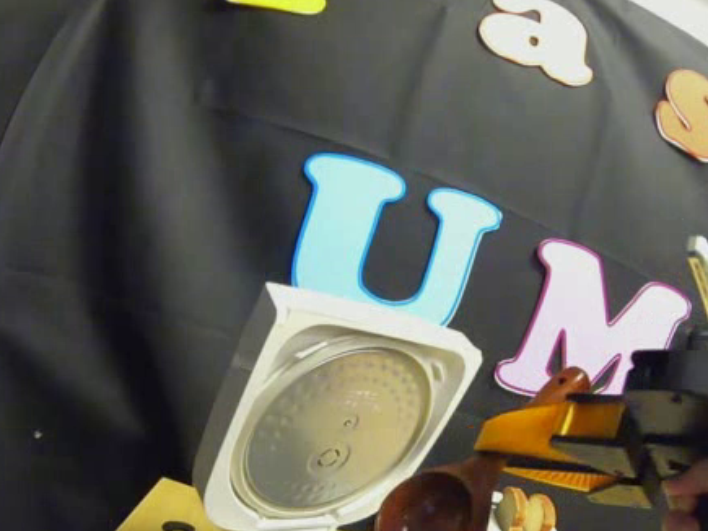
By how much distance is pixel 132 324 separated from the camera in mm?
766

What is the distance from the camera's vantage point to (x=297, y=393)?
0.39m

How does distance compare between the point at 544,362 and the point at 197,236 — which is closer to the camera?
the point at 197,236

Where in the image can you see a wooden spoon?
(435,518)

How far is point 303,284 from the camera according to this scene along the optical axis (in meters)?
0.81

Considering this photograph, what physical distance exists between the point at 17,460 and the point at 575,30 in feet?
4.67

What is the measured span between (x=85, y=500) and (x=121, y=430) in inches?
6.94

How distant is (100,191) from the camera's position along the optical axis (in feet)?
2.54

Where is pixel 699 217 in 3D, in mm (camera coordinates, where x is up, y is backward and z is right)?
(158, -916, 720)

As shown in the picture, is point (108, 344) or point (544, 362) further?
point (544, 362)

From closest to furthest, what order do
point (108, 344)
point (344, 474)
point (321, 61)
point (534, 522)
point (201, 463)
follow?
point (201, 463) → point (344, 474) → point (534, 522) → point (108, 344) → point (321, 61)

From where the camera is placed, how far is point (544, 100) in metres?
0.89

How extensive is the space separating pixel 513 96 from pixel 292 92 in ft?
1.28

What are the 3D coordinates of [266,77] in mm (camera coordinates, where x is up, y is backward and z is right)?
(366, -823, -131)

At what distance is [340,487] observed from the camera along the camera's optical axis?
0.46 m

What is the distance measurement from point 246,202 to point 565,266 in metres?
0.55

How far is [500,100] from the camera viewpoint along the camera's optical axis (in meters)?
0.88

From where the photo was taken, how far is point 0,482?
26.88 inches
